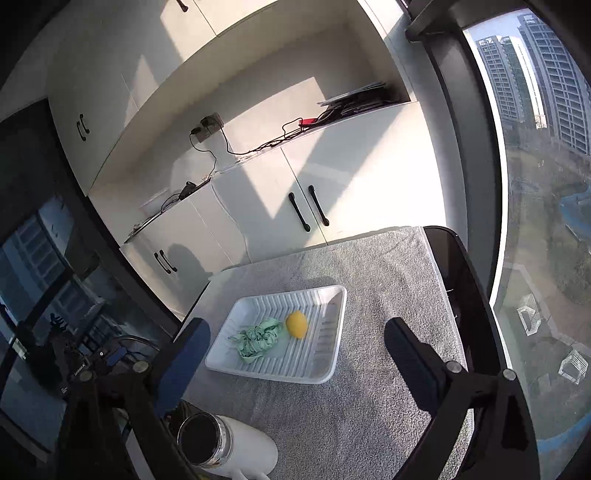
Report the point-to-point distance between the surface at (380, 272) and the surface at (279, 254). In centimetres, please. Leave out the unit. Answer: 41.3
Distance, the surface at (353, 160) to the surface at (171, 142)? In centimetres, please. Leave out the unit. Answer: 104.5
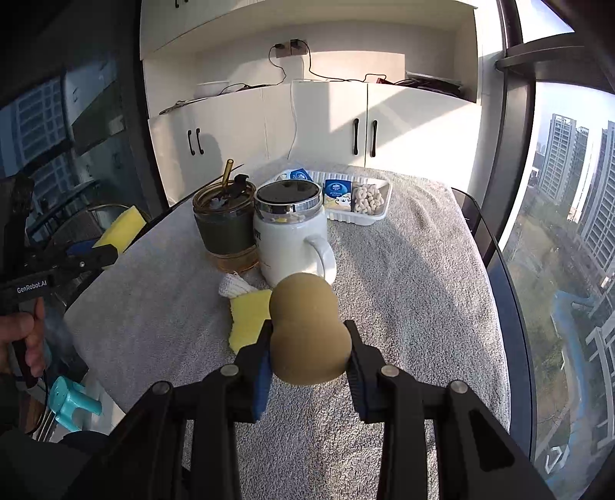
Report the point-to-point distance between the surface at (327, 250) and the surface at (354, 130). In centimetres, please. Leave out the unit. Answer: 65.2
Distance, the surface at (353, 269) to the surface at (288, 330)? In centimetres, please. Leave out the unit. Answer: 24.7
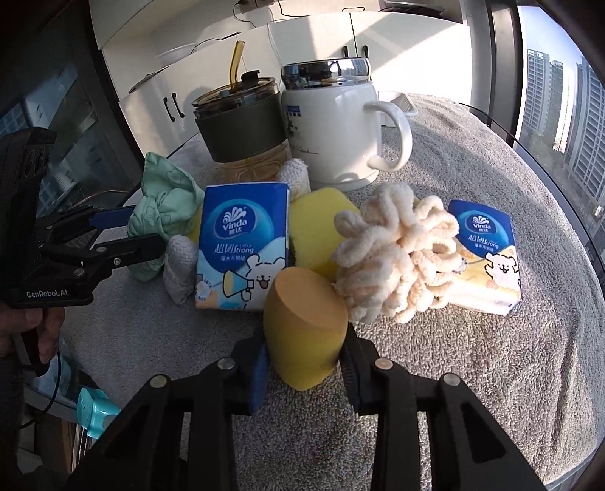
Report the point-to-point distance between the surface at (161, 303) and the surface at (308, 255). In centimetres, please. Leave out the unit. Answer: 12.7
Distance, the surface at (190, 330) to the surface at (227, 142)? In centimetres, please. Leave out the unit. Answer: 16.4
